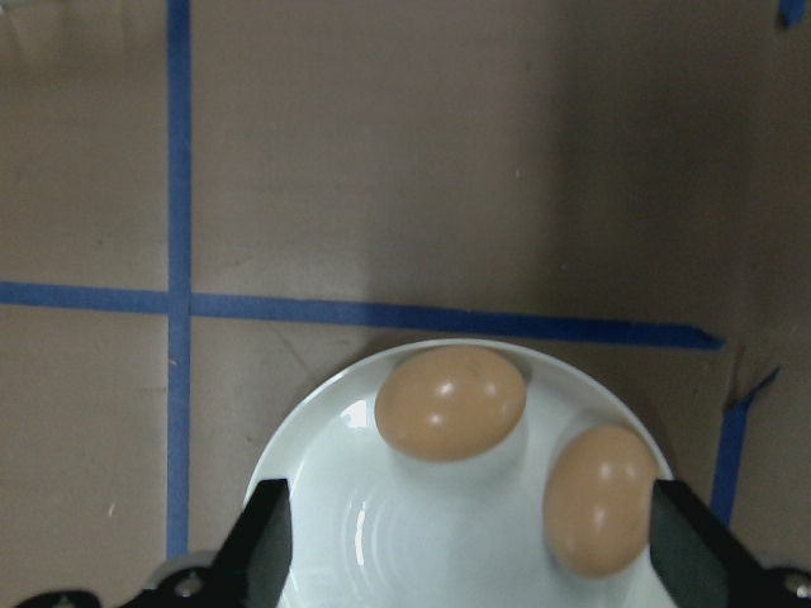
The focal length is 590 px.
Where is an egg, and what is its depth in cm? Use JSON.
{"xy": [446, 405], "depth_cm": 21.7}
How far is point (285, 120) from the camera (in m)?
0.239
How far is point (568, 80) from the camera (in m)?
0.231
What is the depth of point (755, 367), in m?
0.242
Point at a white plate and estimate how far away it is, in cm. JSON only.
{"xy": [395, 531], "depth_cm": 25.5}
